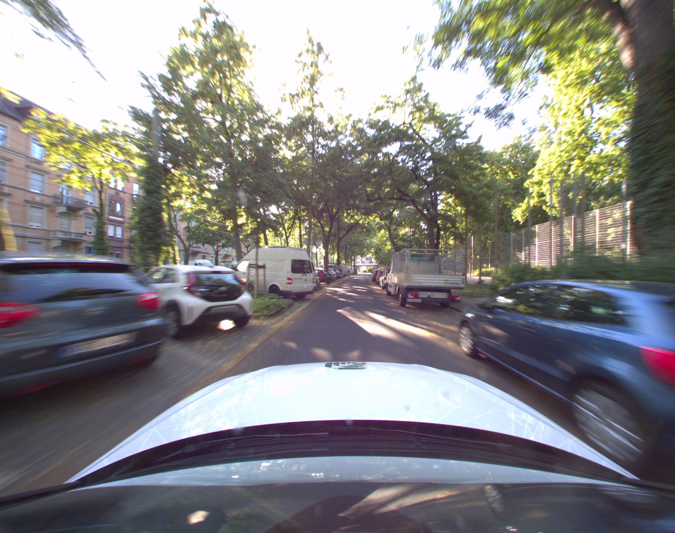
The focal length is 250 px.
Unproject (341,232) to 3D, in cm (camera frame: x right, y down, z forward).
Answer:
(74, -543, 4059)

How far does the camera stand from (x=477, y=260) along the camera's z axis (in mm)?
18116

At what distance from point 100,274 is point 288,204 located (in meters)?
7.01

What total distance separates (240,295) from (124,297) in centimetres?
288

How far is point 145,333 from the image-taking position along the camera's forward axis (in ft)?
10.9

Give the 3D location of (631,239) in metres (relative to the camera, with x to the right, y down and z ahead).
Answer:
(7.88, -0.73, 6.67)

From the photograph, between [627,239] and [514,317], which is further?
[627,239]

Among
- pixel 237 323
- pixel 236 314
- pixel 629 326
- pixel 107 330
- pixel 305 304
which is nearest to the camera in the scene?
pixel 629 326

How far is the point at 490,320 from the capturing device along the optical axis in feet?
12.4

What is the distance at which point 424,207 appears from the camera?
19.1 meters

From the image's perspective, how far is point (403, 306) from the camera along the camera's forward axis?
10.1 metres

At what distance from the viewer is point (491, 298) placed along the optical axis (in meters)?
4.02

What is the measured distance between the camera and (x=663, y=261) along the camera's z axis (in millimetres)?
4847

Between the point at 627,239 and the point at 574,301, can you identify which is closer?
the point at 574,301

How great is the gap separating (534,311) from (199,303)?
564 cm

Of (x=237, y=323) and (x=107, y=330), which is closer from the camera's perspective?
(x=107, y=330)

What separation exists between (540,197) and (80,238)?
2141 inches

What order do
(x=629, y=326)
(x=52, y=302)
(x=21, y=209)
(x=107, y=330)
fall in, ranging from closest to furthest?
(x=629, y=326) → (x=52, y=302) → (x=107, y=330) → (x=21, y=209)

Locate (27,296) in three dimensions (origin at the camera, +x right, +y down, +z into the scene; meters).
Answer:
(-3.11, 0.29, 2.63)

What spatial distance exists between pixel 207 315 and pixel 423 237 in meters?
20.8

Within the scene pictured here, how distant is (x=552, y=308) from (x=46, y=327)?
5.37m

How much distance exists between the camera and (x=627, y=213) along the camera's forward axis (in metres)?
6.77

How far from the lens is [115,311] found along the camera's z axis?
3165 mm
